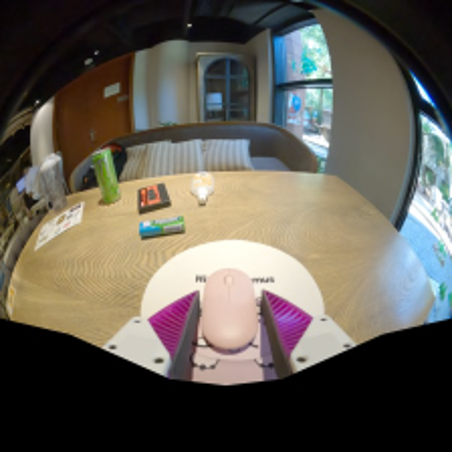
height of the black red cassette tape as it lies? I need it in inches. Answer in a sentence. It's 0.7 inches tall.
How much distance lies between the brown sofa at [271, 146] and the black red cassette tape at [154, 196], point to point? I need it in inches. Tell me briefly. Around 46.9 inches.
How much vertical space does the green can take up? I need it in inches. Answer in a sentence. Its top is 5.4 inches up.
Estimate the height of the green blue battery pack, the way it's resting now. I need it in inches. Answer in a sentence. It's 0.9 inches tall.
